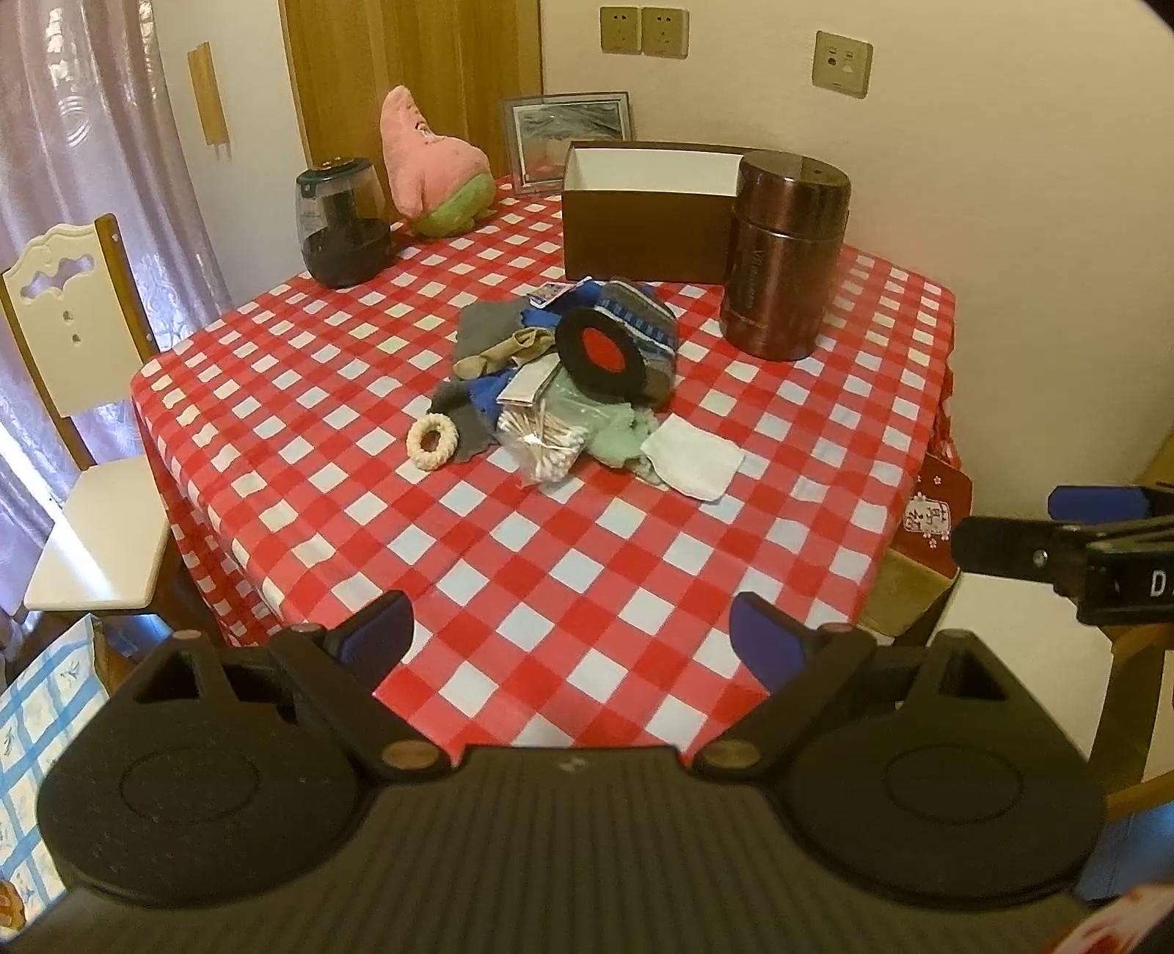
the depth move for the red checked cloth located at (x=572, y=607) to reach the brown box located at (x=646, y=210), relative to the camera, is farther
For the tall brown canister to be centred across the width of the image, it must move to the left.
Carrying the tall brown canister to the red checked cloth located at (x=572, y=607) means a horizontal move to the left in the frame.
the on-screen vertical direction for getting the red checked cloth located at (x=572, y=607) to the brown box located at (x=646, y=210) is up
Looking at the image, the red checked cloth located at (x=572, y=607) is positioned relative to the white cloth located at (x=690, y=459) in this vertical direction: down.
